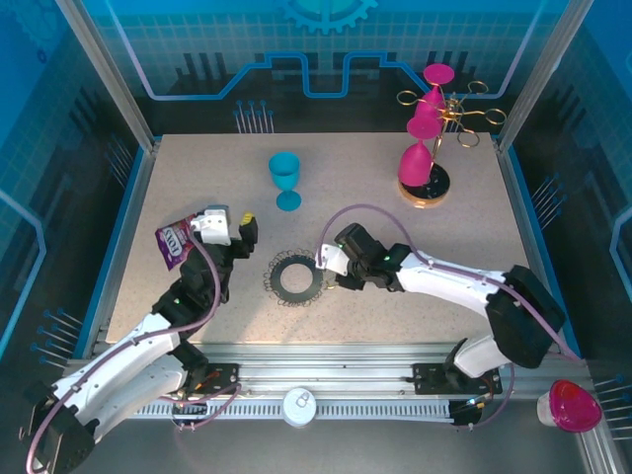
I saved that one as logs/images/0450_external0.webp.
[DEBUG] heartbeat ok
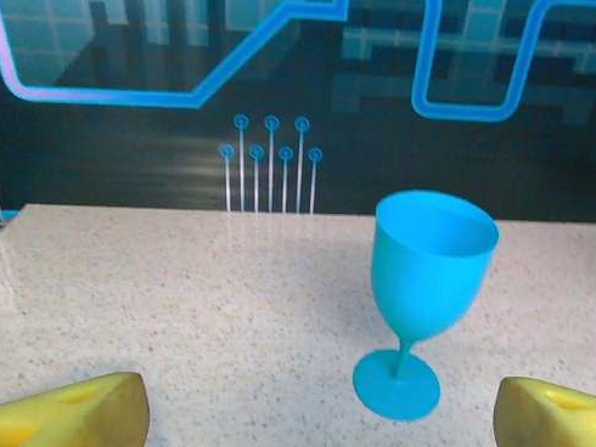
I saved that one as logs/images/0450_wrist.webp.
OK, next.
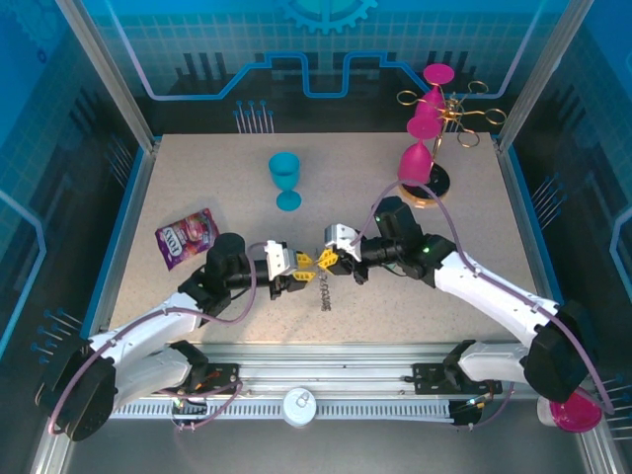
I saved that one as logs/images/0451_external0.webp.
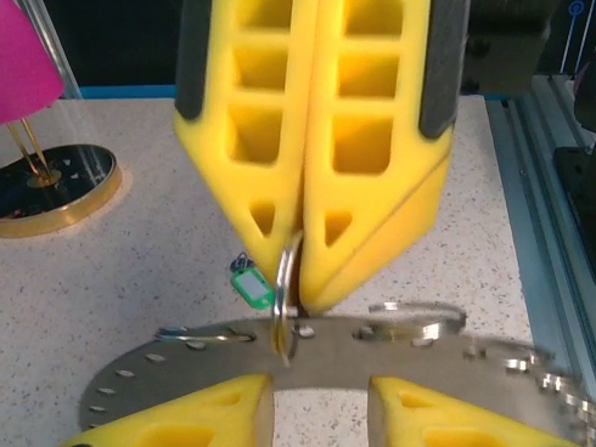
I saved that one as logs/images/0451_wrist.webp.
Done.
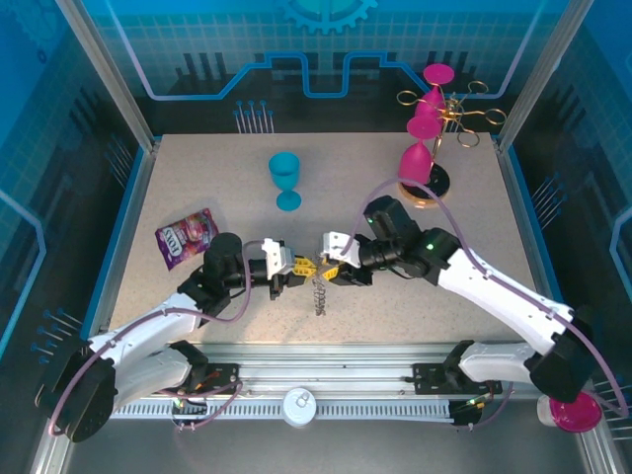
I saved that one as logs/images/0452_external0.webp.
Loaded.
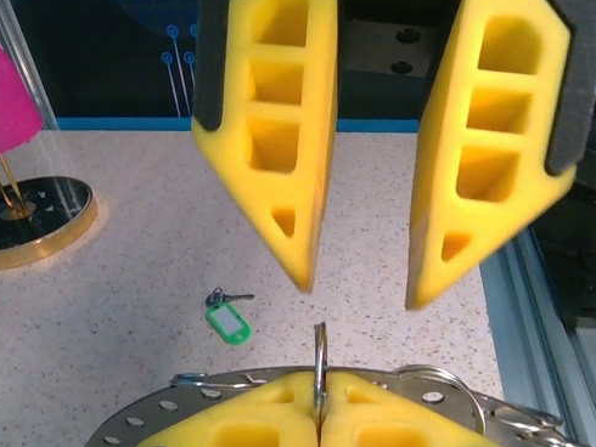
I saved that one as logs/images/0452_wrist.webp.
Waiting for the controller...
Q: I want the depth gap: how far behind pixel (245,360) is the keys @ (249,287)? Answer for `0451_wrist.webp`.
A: 298mm
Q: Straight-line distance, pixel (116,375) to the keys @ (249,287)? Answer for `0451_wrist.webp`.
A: 295mm
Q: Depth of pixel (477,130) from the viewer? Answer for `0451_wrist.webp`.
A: 547mm
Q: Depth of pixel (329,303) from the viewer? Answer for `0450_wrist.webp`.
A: 491mm
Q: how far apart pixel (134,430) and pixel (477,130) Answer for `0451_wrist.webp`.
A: 550mm
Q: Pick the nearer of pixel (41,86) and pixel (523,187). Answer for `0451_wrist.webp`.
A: Pixel (41,86)
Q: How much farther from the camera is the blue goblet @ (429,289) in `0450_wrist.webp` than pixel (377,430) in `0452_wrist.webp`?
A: 229mm
